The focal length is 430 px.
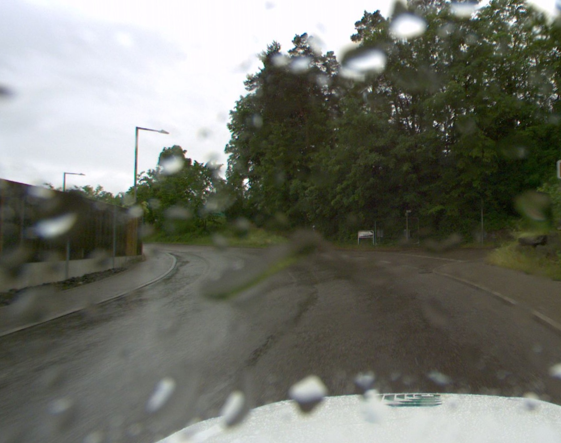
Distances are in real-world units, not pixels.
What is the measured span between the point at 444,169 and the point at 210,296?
69.6 feet

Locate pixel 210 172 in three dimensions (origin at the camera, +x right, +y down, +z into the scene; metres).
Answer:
(-7.36, -5.70, 54.87)

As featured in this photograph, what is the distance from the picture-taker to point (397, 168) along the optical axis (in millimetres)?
28522

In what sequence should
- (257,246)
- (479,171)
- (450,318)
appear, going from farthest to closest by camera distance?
(257,246) > (479,171) > (450,318)

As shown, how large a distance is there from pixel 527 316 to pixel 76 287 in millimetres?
11525

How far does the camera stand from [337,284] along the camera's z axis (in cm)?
1209

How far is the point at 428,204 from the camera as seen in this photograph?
27.7m

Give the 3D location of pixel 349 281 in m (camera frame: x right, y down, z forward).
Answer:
(2.10, 1.74, 12.75)

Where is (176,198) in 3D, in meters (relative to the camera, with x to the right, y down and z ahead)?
(-10.71, -2.59, 53.59)

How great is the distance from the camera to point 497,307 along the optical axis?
290 inches

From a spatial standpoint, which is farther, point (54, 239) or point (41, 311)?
point (54, 239)

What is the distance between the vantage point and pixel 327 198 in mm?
38230

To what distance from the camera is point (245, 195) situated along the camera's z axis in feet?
196

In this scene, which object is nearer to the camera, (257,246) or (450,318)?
(450,318)

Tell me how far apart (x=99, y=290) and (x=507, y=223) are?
23.3 metres

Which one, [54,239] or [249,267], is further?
[249,267]

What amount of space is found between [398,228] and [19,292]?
74.5 feet

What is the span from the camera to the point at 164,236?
64.4 metres

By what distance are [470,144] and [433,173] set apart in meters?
3.64

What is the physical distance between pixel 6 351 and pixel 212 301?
5249mm

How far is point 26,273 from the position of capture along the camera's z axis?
13193 mm

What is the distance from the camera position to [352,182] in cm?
3097

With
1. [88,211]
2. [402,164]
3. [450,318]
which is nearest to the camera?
[450,318]
